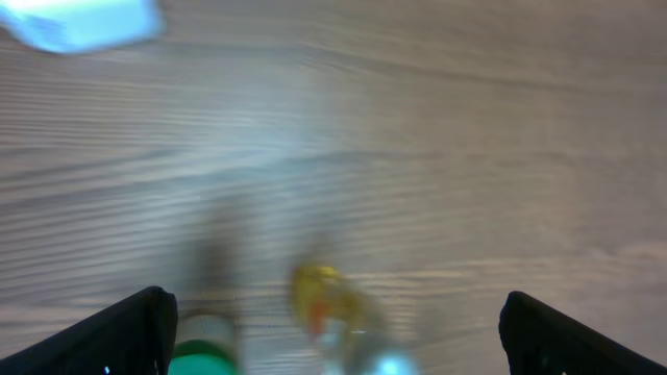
1. to reach the bottle located at 60,26 do the jaws go right?
no
2. How far off is the bottle located at 60,26 from whoever took this picture? (in cm) Number only.
23.9
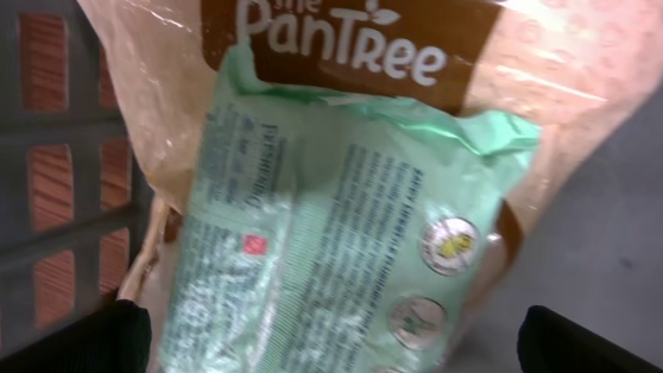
3. to reach the label located at 373,32 do the jaws go right?
yes
4. How far off is the label located at 373,32 from whoever took this picture? (in cm) Number only.
9.3
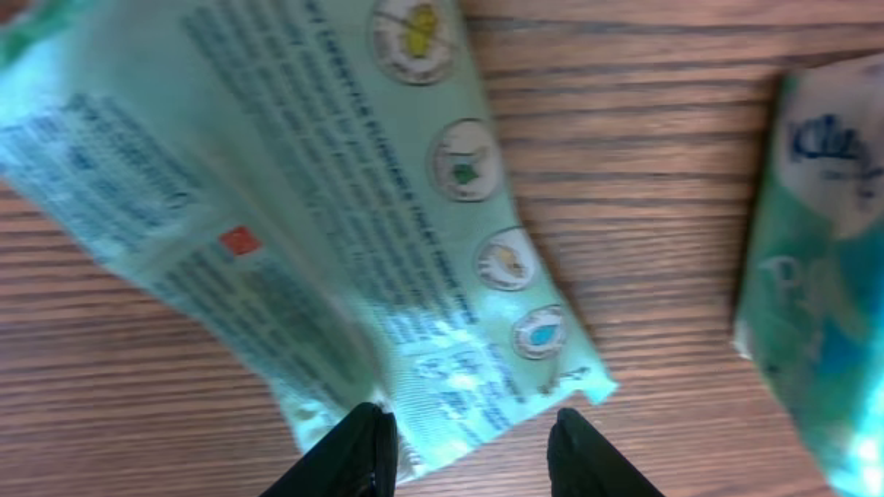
5. to reach the snack bag located at 835,328 do the jaws go right?
yes
6. How far off is the snack bag located at 835,328 from whoever took this picture? (in cm) Number only.
8.6
